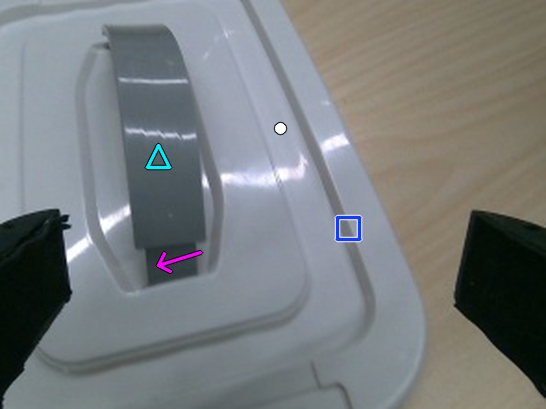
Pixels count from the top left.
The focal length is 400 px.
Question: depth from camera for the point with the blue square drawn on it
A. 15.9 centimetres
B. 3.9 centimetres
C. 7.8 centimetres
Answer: A

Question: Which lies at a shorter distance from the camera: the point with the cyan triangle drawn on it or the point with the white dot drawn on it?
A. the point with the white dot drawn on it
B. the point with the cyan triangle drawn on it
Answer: B

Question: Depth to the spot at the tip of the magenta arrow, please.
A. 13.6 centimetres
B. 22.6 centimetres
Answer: A

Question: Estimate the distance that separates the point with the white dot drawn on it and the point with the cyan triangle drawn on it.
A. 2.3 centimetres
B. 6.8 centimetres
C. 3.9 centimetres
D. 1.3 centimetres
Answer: B

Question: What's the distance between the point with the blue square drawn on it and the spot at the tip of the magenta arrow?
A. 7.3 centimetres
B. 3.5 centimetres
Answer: A

